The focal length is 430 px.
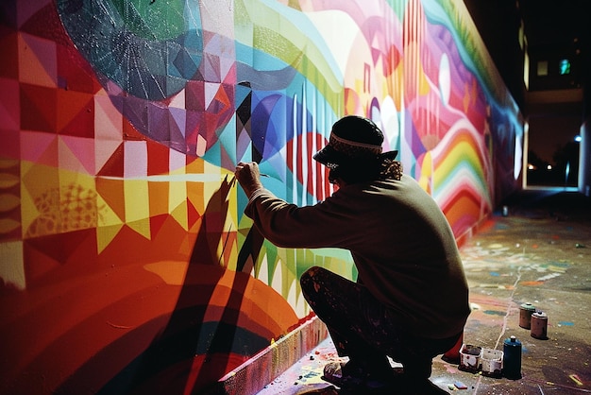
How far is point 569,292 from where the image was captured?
468 cm

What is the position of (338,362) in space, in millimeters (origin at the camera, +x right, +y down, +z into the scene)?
(273, 1048, 2750)

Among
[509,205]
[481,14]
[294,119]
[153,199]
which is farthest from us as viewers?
[509,205]

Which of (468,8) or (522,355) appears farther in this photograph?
(468,8)

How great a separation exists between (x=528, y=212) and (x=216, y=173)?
12.6 metres

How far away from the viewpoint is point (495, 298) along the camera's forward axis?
14.9 ft

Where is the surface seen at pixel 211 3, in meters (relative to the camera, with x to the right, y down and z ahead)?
(-0.42, -0.97, 2.16)

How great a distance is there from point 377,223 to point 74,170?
4.29 ft

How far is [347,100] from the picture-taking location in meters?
3.62

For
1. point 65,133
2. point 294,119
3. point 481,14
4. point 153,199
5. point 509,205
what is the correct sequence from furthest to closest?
point 509,205 → point 481,14 → point 294,119 → point 153,199 → point 65,133

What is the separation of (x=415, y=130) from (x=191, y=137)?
410 centimetres

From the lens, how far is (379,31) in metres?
4.27

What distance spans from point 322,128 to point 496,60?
12.3m

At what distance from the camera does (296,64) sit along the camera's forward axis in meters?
2.88

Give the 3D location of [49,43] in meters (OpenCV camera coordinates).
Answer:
(-0.83, -0.52, 1.47)

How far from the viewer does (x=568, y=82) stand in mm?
30141

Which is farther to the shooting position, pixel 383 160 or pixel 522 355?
pixel 522 355

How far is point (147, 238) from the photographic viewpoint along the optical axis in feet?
6.10

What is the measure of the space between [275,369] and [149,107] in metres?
1.77

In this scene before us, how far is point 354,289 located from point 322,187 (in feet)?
3.90

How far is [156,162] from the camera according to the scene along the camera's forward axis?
188cm

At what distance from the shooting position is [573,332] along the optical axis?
352cm

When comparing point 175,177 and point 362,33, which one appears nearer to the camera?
point 175,177
